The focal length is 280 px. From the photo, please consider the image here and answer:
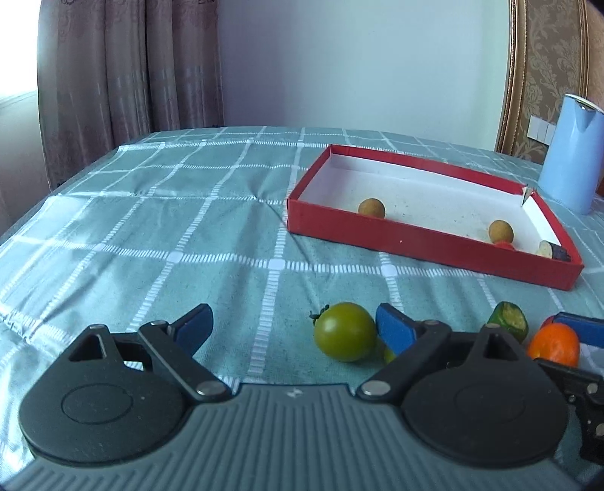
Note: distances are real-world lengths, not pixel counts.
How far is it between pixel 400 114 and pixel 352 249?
1.00 m

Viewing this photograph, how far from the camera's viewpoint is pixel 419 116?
3.233 feet

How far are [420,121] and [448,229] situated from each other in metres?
0.93

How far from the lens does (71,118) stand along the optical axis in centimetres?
59.1

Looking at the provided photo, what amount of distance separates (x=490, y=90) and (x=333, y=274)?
1.13 meters

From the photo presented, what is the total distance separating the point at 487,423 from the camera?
3.9cm

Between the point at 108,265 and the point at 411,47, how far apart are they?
1.17 meters

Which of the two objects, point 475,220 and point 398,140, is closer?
point 475,220

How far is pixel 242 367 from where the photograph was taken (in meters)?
0.15

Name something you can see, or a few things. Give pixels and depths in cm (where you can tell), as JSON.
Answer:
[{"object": "green tomato", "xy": [345, 331], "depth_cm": 14.0}, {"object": "checked tablecloth", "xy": [151, 227], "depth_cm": 26.4}, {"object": "light blue kettle", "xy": [572, 153]}]

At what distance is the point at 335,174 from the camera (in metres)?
0.37

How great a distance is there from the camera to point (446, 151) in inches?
20.90

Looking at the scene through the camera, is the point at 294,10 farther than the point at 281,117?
No

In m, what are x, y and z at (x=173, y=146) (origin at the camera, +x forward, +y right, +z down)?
(0.490, -0.234, -0.179)

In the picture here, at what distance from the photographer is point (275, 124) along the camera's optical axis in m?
1.21

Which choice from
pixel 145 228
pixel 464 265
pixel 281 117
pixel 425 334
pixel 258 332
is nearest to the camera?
pixel 425 334

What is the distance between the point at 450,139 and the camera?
3.237ft

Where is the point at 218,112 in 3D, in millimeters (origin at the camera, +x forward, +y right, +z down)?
(1225, -366, -605)
